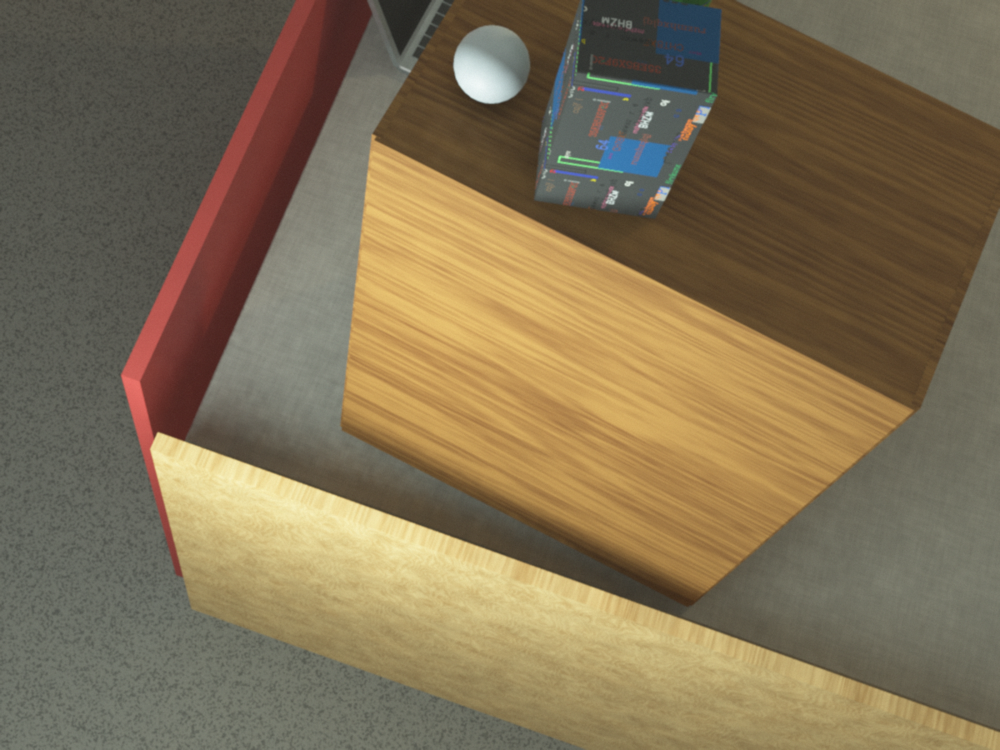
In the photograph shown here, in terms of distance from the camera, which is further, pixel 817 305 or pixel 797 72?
pixel 797 72

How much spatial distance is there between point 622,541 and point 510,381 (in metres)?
0.314

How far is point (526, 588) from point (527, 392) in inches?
11.80

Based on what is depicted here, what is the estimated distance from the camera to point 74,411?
7.805 ft

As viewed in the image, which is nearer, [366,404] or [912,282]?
[912,282]

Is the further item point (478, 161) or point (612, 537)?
point (612, 537)

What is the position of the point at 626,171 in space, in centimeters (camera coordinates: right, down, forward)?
(8.9, -14.4, 105.7)

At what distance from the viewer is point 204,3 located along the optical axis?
8.805 ft

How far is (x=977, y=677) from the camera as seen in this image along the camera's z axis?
171.4 centimetres

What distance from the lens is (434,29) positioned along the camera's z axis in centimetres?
191.6

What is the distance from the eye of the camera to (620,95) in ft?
3.178

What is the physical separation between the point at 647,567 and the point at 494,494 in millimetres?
187

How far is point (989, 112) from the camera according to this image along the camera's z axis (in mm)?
2003

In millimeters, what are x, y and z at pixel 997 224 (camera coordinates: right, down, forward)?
(646, -195, 1940)

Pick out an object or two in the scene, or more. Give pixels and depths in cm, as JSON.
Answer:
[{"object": "box", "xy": [627, 103], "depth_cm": 97.7}]

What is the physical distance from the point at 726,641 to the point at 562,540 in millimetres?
223

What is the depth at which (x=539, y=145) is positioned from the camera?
112.8cm

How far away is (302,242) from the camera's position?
5.896 ft
